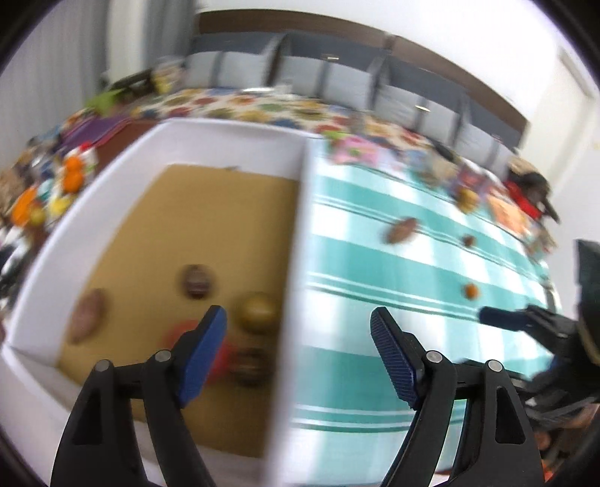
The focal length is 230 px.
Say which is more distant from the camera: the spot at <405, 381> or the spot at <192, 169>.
spot at <192, 169>
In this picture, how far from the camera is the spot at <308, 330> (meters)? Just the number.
0.268
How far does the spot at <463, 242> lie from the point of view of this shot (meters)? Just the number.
0.437
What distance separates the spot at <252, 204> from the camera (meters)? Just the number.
0.376
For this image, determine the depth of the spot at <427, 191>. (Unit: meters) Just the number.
0.539
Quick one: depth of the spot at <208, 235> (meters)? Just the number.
0.321
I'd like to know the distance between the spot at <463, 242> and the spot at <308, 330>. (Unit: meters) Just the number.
0.424
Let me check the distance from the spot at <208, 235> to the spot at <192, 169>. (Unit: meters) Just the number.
0.184
